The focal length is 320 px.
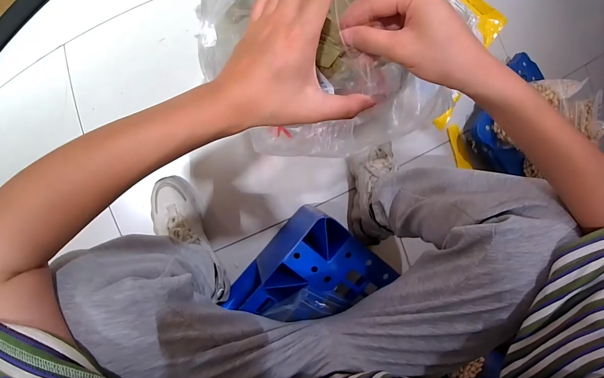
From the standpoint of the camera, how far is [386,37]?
0.216 m

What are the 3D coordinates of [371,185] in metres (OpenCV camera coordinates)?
(0.137, -0.007, 0.624)

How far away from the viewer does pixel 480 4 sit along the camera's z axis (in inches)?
27.97

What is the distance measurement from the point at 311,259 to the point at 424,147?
1.347 ft

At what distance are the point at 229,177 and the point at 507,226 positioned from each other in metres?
0.538

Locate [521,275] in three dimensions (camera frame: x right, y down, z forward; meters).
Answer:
(0.221, 0.096, 0.263)

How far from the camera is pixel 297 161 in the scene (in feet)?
2.289

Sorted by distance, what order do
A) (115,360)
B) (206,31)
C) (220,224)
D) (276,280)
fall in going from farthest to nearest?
(220,224) > (276,280) > (206,31) > (115,360)

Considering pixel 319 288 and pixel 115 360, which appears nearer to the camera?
pixel 115 360

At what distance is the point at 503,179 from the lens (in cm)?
34.1

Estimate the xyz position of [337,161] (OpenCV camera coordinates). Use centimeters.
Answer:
(7.9, -6.0, 70.8)

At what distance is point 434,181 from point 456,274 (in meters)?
0.180

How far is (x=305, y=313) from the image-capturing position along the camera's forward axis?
0.568m

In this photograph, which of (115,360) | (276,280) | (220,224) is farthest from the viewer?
(220,224)

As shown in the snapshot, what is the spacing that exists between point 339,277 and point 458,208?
0.928 ft

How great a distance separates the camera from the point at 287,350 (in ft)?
1.196

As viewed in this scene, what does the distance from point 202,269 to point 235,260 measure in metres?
0.183

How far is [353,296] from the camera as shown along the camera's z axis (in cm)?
60.0

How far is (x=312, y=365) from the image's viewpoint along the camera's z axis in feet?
1.268

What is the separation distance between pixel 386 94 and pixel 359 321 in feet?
1.268

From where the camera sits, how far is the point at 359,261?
0.586 metres

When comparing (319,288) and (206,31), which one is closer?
(206,31)
